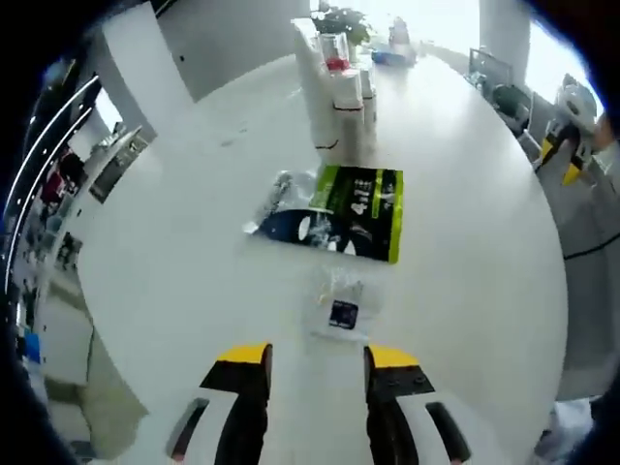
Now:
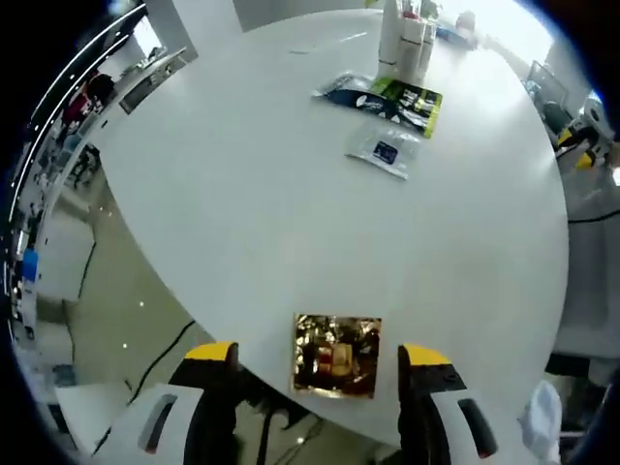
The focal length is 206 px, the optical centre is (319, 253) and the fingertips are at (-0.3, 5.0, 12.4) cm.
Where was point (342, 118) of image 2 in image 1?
[287, 263]
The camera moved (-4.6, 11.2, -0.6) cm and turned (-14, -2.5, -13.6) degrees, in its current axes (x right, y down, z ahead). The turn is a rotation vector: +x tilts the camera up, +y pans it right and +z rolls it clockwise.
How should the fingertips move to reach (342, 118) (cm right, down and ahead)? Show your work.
Same point in image 1: (287, 263)
Lens distortion: too large to triangulate
Depth ≈ 19.3 cm
Right of the camera ≈ 2.6 cm
Down from the camera ≈ -15.0 cm
From the fingertips = (right, down, depth) − fingertips = (2.6, -15.0, 19.3) − (-0.3, 5.0, 12.4) = (2.9, -20.0, 6.9) cm
Between the fingers? no
